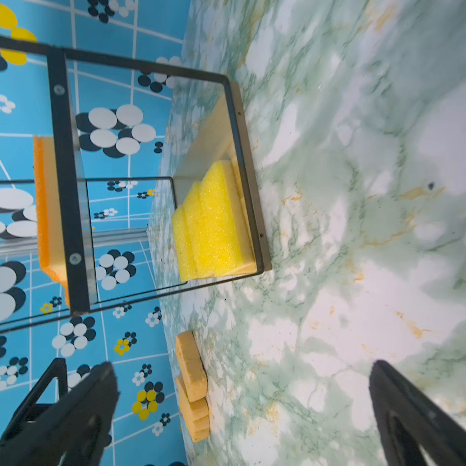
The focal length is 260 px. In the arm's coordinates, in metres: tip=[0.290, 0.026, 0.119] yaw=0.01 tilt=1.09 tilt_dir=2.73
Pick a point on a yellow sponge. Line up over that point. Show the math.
Yellow sponge: at (230, 248)
Where the gripper would land: (409, 309)
Gap right in the image ≈ -0.165 m
Gap up in the image ≈ 0.011 m
Image right, in the arm's axes = (cos(yaw), sin(yaw)) = (cos(0.01), sin(0.01)) = (1.000, 0.010)
Image up, in the arm's axes = (-sin(yaw), cos(yaw)) = (-0.010, 1.000)
Move = gap right × image right + gap up × image up = -0.165 × (1.000, 0.010) + 0.011 × (-0.010, 1.000) = (-0.165, 0.009) m
Target = tip + move = (0.290, 0.026) + (-0.165, 0.009) = (0.125, 0.035) m
Length of the move = √((-0.165)² + 0.009²) = 0.165 m
Already lined up (within 0.02 m)? 0.165 ≥ 0.02, so no
